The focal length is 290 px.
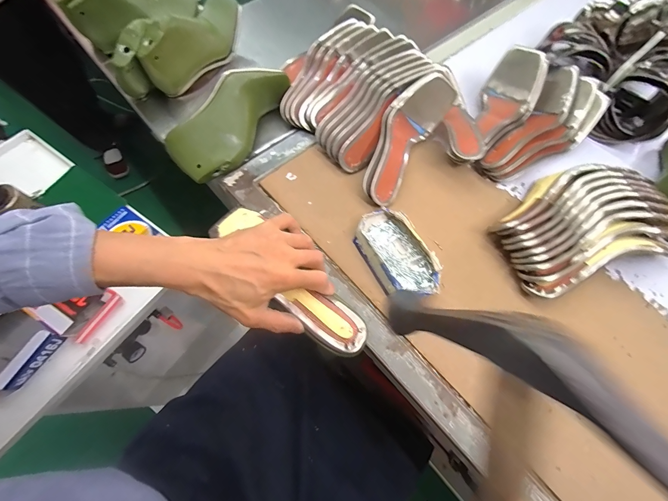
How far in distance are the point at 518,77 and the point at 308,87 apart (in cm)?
34.9

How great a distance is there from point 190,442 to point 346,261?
363 millimetres

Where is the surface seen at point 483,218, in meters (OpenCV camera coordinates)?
(0.228, -0.050, 0.449)

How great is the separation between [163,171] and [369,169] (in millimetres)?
1312

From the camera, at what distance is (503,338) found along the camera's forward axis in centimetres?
11.4

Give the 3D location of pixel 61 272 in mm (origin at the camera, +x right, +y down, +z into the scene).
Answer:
(-215, 17, 232)

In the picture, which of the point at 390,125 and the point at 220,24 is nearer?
the point at 390,125

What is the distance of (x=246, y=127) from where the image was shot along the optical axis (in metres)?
0.478

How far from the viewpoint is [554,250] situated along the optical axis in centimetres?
37.4

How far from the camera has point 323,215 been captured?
0.444 meters

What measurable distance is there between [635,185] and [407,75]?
352 mm

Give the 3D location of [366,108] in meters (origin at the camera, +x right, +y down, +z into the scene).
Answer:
(0.051, -0.226, 0.468)

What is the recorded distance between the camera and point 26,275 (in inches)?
8.92

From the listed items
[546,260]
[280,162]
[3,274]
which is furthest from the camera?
[280,162]

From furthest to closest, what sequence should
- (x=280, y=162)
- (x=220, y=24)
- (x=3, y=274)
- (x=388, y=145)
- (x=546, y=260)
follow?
1. (x=220, y=24)
2. (x=280, y=162)
3. (x=388, y=145)
4. (x=546, y=260)
5. (x=3, y=274)

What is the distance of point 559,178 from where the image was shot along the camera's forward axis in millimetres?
413

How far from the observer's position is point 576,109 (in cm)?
46.4

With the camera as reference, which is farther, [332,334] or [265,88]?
[265,88]

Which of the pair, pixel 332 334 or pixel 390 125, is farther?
pixel 390 125

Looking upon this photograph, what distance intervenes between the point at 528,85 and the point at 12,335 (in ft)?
2.985

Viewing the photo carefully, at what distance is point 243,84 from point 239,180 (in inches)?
5.97

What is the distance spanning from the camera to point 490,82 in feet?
1.683

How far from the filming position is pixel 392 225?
43.1cm
